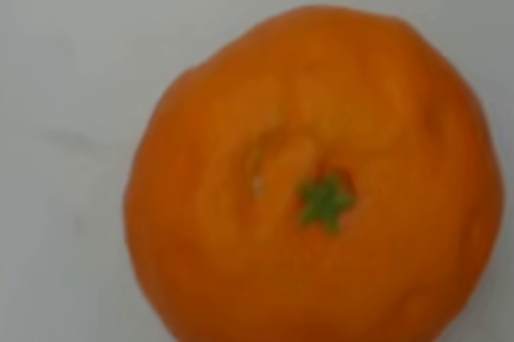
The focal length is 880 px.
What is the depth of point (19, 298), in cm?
20.5
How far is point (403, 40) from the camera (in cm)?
15.8
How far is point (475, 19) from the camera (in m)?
0.218
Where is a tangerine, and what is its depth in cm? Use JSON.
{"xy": [314, 198], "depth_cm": 15.4}
